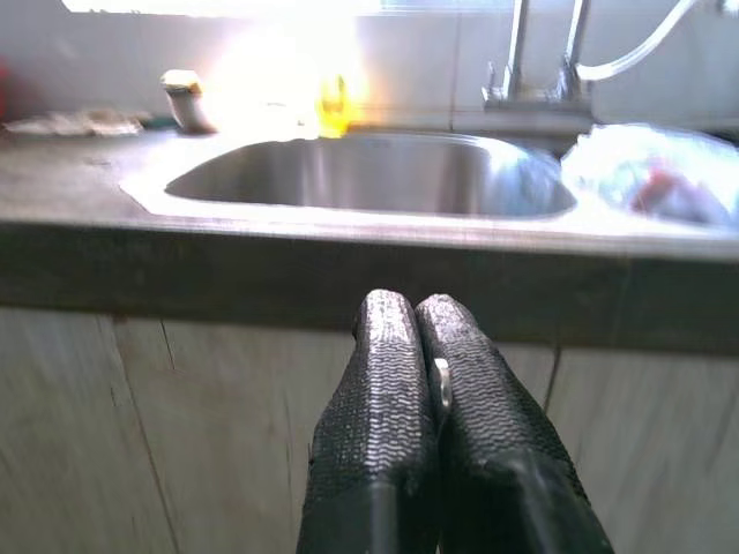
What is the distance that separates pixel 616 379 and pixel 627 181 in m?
0.225

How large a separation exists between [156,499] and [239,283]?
0.329 metres

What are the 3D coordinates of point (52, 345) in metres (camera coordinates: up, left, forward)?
(-0.070, 0.301, 0.443)

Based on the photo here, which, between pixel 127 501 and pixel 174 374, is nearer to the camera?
pixel 174 374

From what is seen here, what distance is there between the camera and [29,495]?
0.555m

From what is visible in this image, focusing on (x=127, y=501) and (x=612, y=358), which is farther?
(x=127, y=501)

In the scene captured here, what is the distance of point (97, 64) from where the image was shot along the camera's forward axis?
2.839ft

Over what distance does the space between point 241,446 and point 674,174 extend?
0.519 meters

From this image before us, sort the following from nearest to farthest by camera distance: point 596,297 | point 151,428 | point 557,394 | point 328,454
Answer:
point 328,454, point 596,297, point 557,394, point 151,428

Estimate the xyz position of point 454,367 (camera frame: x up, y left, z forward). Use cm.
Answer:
(-1.5, -1.3, 7.2)

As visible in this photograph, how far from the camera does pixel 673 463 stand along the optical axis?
16.89 inches

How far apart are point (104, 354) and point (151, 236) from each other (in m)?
0.157

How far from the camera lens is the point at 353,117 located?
0.855 metres

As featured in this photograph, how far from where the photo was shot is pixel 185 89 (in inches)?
29.20

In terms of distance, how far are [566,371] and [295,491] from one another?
12.03 inches

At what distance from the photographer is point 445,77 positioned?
0.811 m

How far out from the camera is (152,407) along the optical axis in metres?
0.466

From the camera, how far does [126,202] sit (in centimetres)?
42.3

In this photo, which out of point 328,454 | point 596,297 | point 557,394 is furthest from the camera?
point 557,394

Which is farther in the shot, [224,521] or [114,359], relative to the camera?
[224,521]

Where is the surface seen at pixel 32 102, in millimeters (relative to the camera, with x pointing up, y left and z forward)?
(329, 652, 907)

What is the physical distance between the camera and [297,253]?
0.351 meters

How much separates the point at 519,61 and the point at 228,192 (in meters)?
0.466
